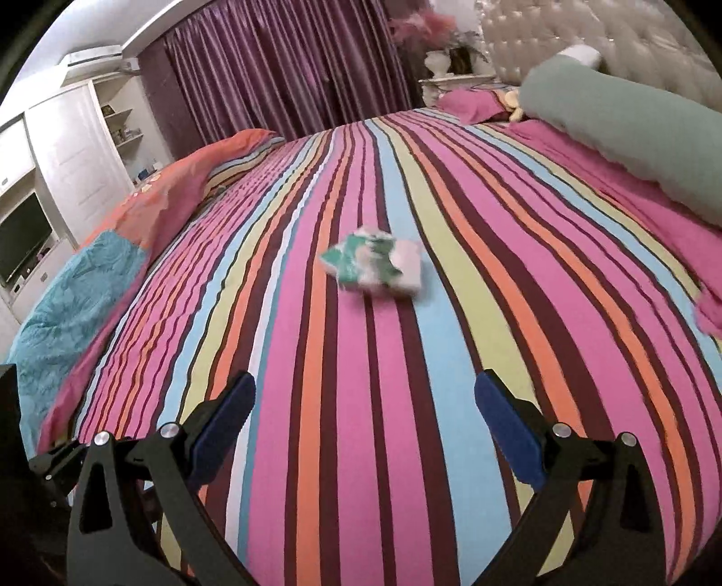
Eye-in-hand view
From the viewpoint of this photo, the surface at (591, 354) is 150 mm away.
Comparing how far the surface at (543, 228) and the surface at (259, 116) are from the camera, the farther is the surface at (259, 116).
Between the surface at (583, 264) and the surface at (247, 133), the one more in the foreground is the surface at (583, 264).
